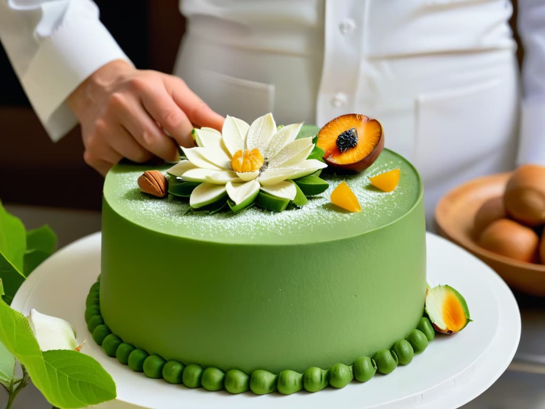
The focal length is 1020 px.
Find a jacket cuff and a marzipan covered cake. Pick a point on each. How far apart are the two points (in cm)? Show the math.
Jacket cuff: at (66, 70), depth ≈ 93.6 cm
Marzipan covered cake: at (267, 261), depth ≈ 69.1 cm
Offset in the image plane ≈ 24.6 cm
Depth offset = 93.6 − 69.1 = 24.5 cm
Straight-line distance = √(offset in the image plane² + depth offset²) = √(24.6² + 24.5²) = 34.7 cm
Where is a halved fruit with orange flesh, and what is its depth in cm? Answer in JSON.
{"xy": [351, 141], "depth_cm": 79.4}
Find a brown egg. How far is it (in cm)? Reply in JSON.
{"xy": [511, 240], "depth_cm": 88.9}
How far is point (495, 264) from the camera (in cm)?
87.9
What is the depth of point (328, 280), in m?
0.703
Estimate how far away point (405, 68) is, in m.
1.003
